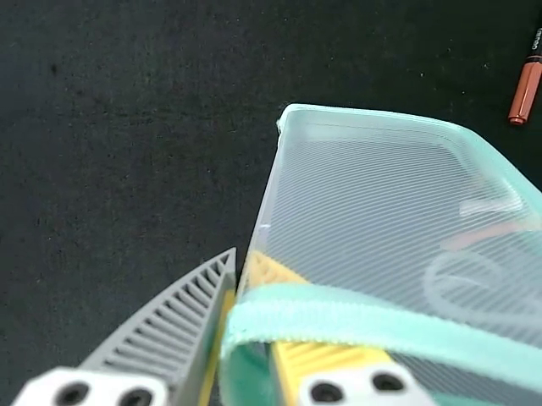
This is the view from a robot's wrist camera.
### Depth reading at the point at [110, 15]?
31.5 cm

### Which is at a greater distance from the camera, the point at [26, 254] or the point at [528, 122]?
The point at [26, 254]

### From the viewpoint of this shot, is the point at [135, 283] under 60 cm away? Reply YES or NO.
YES

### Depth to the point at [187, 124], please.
30.0 cm

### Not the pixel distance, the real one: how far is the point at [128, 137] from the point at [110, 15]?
10.3 cm

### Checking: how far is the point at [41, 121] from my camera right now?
31.9 cm

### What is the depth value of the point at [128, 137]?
30.7 cm

